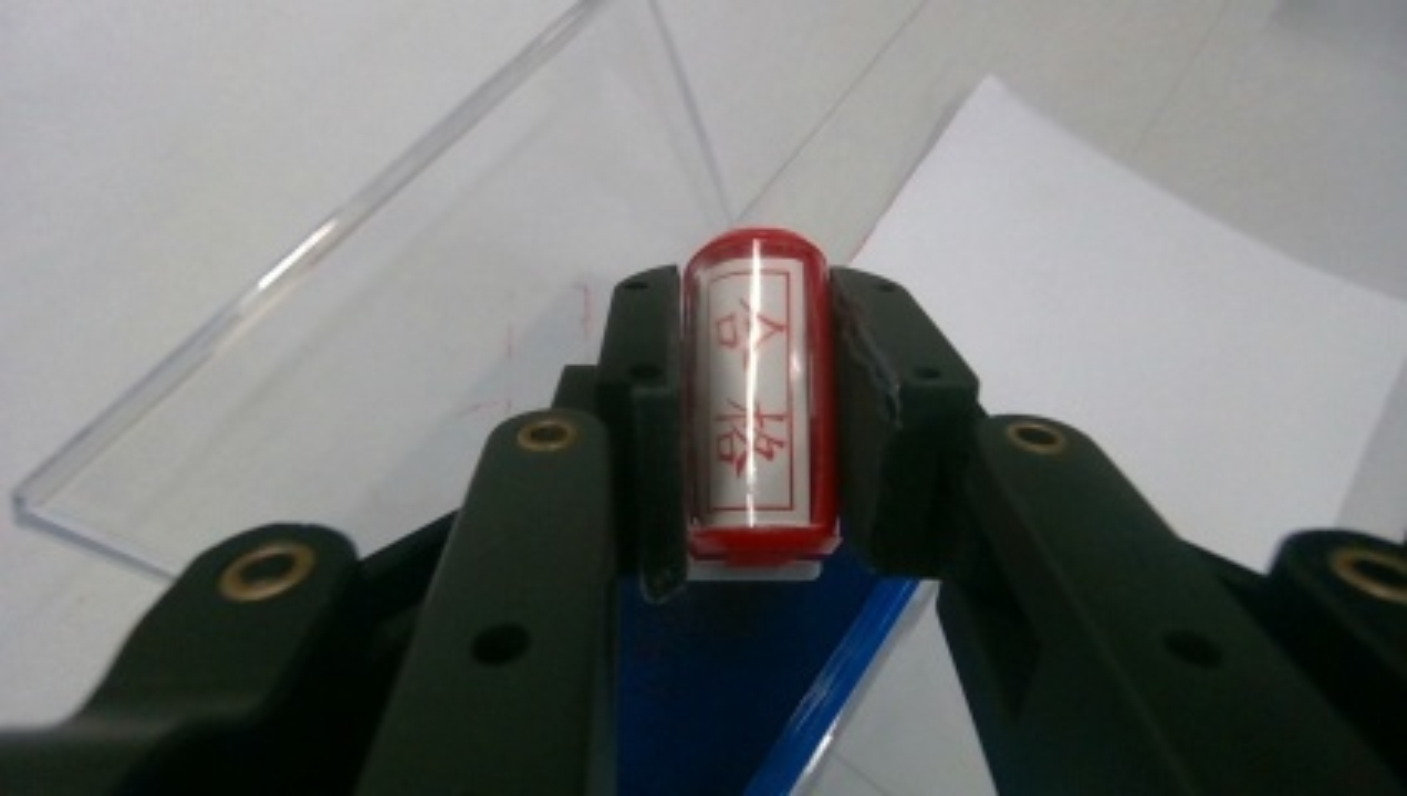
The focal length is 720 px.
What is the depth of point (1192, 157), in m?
0.239
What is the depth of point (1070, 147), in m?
0.239
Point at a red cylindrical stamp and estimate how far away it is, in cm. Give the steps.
Pixel: (758, 402)
Edges: (753, 230), (763, 564)
Size in pixels = sqrt((763 - 753)^2 + (564 - 230)^2) = 334 px
Real size ≈ 4.8 cm
Depth = focal length * real size / size in pixels = 720 * 4.8 / 334 = 10.3 cm
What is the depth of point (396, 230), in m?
0.225
